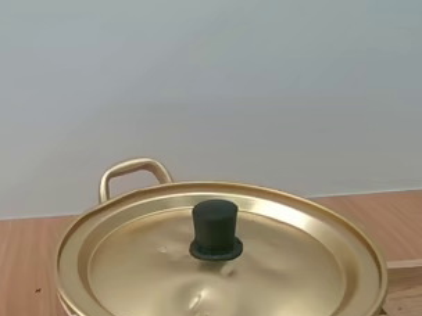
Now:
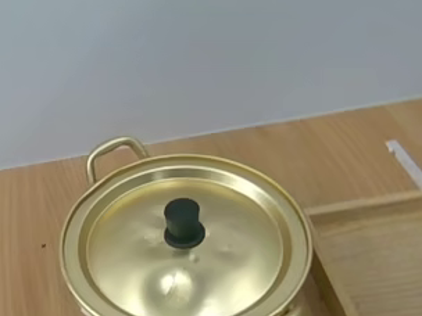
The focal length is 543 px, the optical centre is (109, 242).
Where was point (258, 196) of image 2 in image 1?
[311, 226]
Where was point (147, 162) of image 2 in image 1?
[174, 187]
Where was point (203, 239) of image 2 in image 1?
[240, 253]
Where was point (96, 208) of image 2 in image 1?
[107, 224]
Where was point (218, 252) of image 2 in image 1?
[261, 270]
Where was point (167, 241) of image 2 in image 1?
[193, 254]
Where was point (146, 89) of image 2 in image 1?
[174, 140]
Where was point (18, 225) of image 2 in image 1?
[12, 269]
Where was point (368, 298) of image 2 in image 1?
out of view
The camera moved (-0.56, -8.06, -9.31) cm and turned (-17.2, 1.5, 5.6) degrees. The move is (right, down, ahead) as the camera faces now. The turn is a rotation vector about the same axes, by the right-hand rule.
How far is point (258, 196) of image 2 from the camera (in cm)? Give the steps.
Match in image 1: (311, 226)
Lens distortion: small
Without the rotation = (311, 226) rotated by (17.2, -1.5, -5.6) degrees = (296, 37)
Disparity in y = 37 - 196 = -159 px
Pixels from centre = 37 - 242 = -205 px
Depth = (focal length * move down - pixels from centre * move ahead) / disparity = (543 * (-8.06) - (-205) * (-9.31)) / (-159) = (-4376.58 - 1908.55) / (-159) = -6285.13 / (-159) = 39.5 cm
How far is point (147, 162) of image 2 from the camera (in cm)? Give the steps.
Match in image 1: (174, 187)
Lens distortion: small
Without the rotation = (174, 187) rotated by (17.2, -1.5, -5.6) degrees = (150, 6)
Disparity in y = 6 - 162 = -156 px
Pixels from centre = 6 - 242 = -236 px
Depth = (focal length * move down - pixels from centre * move ahead) / disparity = (543 * (-8.06) - (-236) * (-9.31)) / (-156) = (-4376.58 - 2197.16) / (-156) = -6573.74 / (-156) = 42.1 cm
